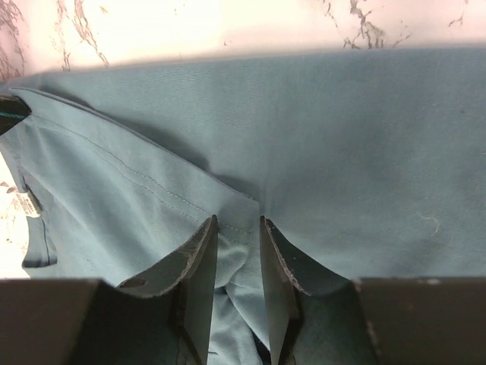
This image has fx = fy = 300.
Would shoving the blue-grey cloth @ <357, 148> rightward bring it closer to the middle of the picture? no
Placing a thin print of this photo face down on a lightbox and looking down through the paper, which side would the blue-grey cloth @ <357, 148> appear on: right or left? left
